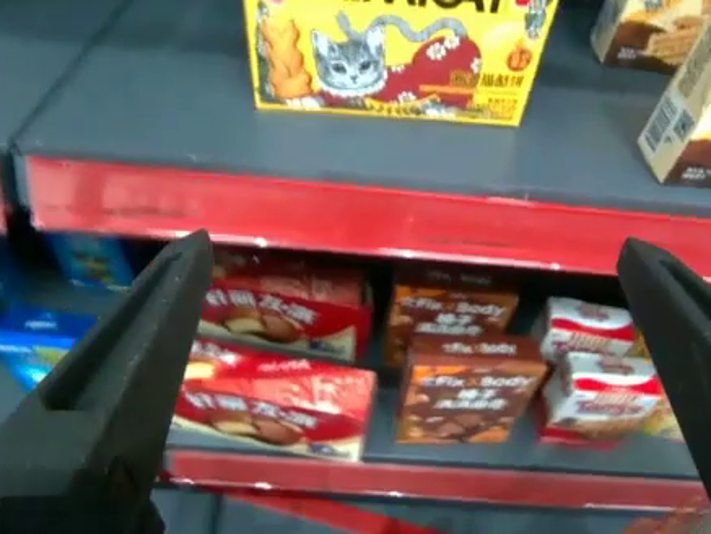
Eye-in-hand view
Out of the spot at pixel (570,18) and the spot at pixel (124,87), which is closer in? spot at pixel (124,87)
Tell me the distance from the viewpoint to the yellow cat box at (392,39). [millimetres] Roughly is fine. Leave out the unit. 322
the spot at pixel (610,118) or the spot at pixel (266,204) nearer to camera spot at pixel (266,204)
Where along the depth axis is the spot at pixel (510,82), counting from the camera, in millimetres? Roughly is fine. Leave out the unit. 349
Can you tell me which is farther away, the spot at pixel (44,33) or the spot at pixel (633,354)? spot at pixel (633,354)
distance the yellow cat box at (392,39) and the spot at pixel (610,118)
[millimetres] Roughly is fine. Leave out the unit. 197
